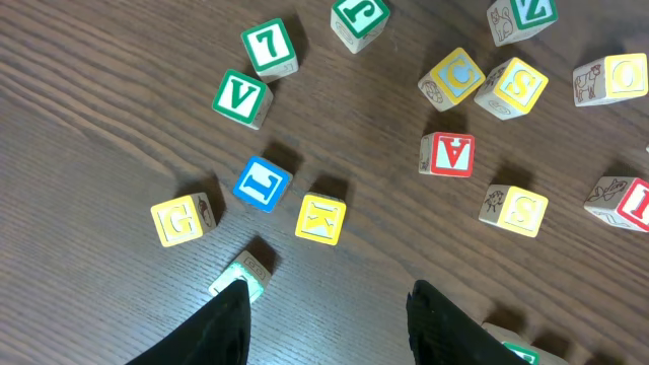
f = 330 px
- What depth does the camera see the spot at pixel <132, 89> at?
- 0.25 m
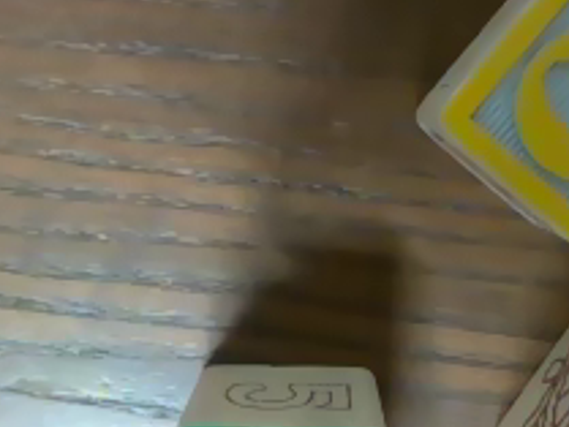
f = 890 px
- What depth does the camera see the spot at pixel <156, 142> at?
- 0.15 m
